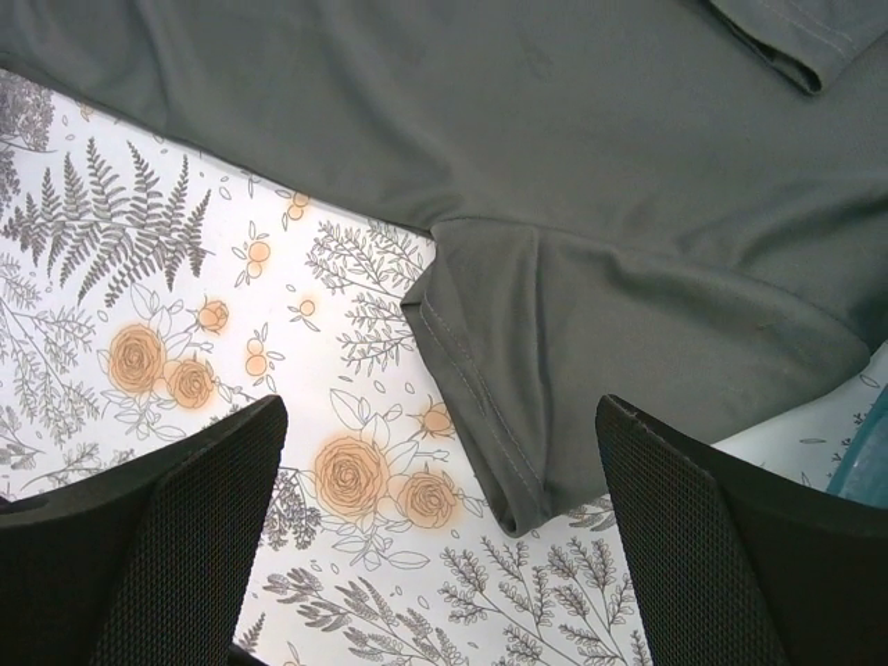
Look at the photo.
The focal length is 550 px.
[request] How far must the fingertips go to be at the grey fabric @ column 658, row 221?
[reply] Distance is 149 millimetres.
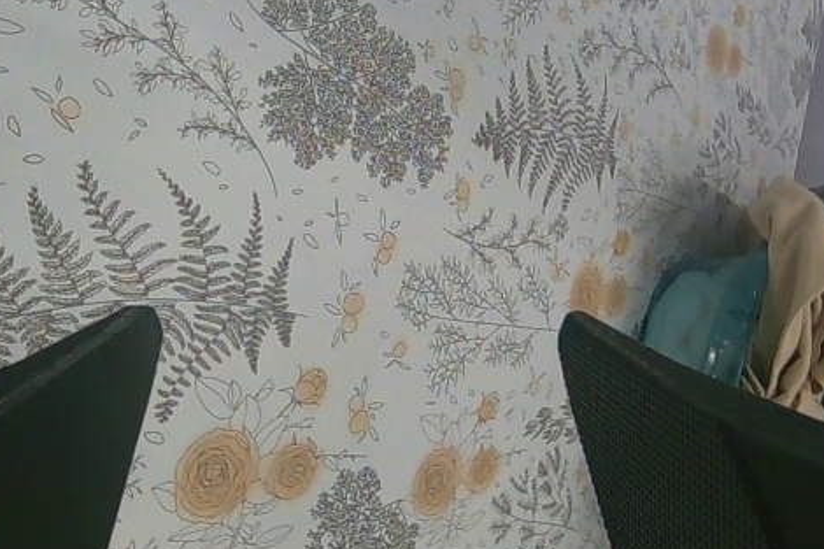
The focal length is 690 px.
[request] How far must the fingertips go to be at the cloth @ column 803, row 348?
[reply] Distance is 416 millimetres.
